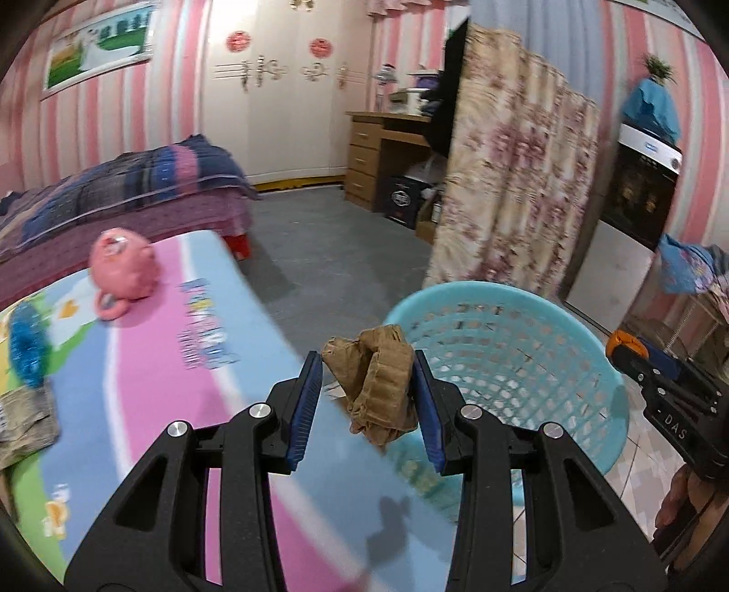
Query: Measure the straight-line distance from the surface at 433,121 to the surface at 413,112.
Result: About 0.7 meters
Query: Find the distance between the surface at 333,143 and the camera.
Result: About 2.4 meters
Query: I'm trying to tell which is farther from the camera, the surface at 413,112 or the surface at 398,418.
Result: The surface at 413,112
Query: Does the gap between the lens and the surface at 280,279 exceed 0.9 meters? True or false?
Result: True
Query: Compute the norm of the vector from the surface at 305,251 to the surface at 333,143.
Result: About 1.6 meters
Query: What distance separates the surface at 433,121 from the camera?
Result: About 1.2 meters
